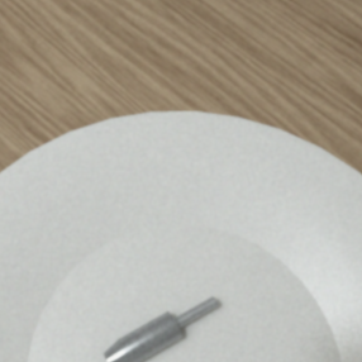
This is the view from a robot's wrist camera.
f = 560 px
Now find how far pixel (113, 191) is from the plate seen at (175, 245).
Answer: 3 centimeters
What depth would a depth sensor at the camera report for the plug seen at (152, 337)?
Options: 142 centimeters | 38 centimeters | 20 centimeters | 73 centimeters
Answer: 20 centimeters
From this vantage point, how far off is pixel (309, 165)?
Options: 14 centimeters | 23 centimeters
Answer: 23 centimeters
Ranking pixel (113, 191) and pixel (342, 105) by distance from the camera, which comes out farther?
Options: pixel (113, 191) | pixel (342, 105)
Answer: pixel (342, 105)
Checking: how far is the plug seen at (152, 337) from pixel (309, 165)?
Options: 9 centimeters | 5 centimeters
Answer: 9 centimeters
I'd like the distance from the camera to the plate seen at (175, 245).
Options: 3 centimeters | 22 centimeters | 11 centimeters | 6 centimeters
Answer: 22 centimeters
